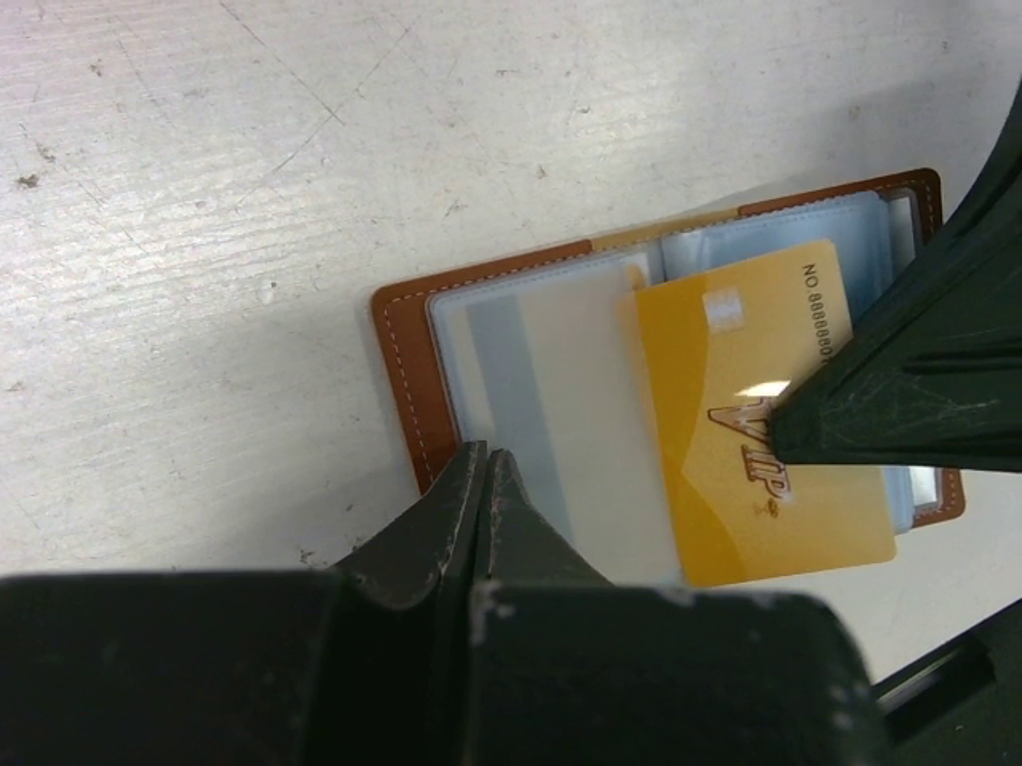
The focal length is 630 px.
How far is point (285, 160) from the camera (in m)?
0.136
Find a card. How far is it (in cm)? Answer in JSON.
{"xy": [732, 334], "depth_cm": 15.6}
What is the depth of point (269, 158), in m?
0.135
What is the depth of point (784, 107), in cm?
17.9
